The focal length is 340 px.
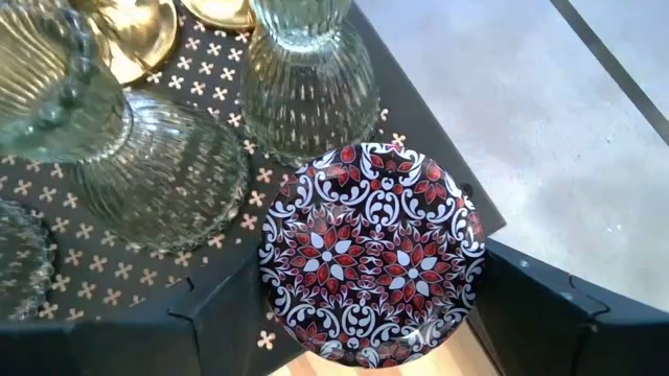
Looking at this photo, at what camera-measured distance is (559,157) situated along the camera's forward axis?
1.237 metres

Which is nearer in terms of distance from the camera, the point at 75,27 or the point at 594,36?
the point at 75,27

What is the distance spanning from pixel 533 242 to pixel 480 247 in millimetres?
1246

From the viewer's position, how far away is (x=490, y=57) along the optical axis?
1315mm

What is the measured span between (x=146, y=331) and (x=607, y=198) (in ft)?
5.015

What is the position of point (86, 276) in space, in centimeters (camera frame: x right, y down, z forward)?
(-11.0, 3.8, 14.6)

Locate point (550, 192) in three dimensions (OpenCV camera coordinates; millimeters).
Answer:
(747, 13, 1204)

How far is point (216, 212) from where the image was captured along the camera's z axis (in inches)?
5.75

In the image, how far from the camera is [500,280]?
8.3cm

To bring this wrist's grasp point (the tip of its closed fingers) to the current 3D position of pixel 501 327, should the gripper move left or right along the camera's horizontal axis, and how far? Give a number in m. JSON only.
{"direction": "right", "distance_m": 0.029}

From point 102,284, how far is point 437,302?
0.458 feet

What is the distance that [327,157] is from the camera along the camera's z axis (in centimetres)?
9.2

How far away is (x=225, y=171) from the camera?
5.63 inches

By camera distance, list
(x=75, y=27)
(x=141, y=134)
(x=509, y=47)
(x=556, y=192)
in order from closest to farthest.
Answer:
(x=75, y=27), (x=141, y=134), (x=556, y=192), (x=509, y=47)

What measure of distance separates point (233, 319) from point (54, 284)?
122mm

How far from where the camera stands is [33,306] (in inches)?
5.51

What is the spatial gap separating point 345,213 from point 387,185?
1.3cm

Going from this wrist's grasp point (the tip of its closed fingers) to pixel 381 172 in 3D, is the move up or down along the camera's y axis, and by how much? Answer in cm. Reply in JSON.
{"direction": "up", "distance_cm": 2.3}

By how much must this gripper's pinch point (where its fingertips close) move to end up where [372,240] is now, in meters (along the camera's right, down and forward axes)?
(-0.002, -0.005, -0.018)

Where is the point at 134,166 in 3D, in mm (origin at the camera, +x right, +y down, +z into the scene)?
(-67, -7, 110)

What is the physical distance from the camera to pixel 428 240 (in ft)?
0.299

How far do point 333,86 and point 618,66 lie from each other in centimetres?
170.3

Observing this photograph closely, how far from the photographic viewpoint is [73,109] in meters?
0.079

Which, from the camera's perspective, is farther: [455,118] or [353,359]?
[455,118]

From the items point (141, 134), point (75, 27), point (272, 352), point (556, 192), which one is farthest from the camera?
point (556, 192)

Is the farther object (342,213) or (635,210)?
(635,210)

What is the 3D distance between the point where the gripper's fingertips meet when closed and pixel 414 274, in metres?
0.021
